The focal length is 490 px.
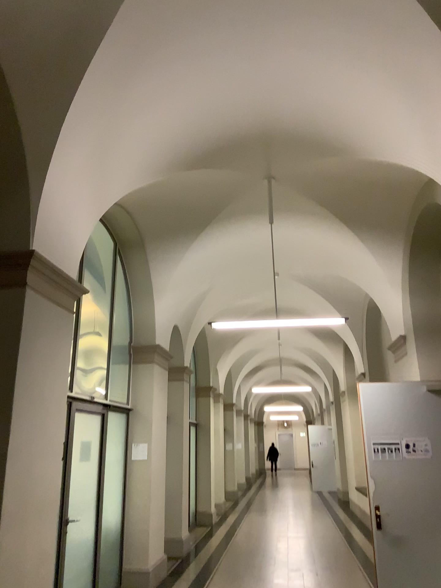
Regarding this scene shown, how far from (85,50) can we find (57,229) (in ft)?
4.35

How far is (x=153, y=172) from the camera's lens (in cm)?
497

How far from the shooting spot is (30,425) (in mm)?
3510

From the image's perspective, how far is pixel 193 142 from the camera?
4.82m

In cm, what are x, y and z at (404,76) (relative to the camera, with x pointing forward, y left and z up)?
(363, -137, 157)

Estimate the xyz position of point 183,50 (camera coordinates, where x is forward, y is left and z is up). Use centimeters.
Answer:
(375, 27, 182)

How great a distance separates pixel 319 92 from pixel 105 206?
2.20 meters

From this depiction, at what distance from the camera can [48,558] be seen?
3.46 m

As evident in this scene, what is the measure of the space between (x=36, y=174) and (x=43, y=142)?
0.77 ft

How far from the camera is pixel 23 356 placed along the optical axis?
3377 millimetres

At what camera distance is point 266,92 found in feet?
14.2

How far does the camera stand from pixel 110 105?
382 cm

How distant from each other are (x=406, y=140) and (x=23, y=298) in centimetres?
334

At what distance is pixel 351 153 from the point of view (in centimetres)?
488

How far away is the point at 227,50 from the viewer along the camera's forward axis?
385 cm

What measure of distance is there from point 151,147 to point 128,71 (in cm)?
91

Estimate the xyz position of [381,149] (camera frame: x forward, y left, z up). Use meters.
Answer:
(4.51, -1.49, 1.28)

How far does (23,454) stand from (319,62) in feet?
12.1
